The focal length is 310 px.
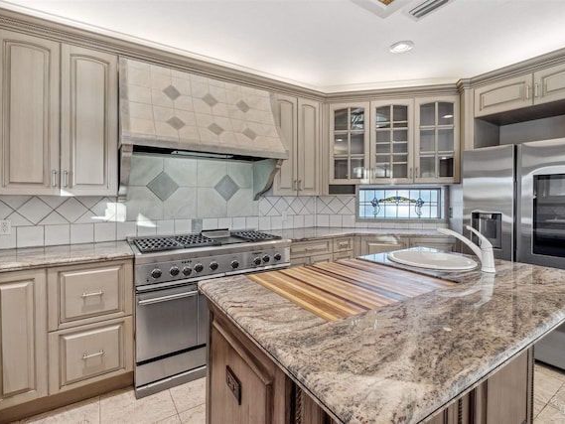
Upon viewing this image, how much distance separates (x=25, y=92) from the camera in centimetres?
203

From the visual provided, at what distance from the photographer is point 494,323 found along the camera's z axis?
88cm

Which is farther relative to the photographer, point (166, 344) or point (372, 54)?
point (372, 54)

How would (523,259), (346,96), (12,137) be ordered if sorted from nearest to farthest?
(12,137), (523,259), (346,96)

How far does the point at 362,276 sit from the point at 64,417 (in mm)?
1979

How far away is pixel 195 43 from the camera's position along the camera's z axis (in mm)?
2638

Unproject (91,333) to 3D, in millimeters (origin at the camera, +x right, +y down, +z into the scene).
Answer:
(-1204, 767, 1986)

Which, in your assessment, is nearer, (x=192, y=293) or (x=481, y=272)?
(x=481, y=272)

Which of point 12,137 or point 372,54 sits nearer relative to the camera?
point 12,137

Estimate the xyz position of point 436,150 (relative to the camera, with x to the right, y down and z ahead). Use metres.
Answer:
(1.65, -0.66, 3.28)

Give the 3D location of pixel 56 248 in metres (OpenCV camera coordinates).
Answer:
(-1.62, 0.26, 2.26)

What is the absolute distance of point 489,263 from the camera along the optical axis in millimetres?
1423

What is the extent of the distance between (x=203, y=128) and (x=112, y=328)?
154cm

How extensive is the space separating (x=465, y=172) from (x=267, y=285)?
2.44 metres

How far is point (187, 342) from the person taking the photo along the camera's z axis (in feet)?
7.32

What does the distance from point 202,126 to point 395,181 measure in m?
2.11

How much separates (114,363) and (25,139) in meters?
1.57

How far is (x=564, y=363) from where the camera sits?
2.23 m

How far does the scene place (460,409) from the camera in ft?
3.17

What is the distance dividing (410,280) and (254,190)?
2.21 meters

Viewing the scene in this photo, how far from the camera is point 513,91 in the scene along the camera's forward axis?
2680 millimetres

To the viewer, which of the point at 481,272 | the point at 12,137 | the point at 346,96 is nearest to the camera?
the point at 481,272

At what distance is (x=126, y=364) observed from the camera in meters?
2.09
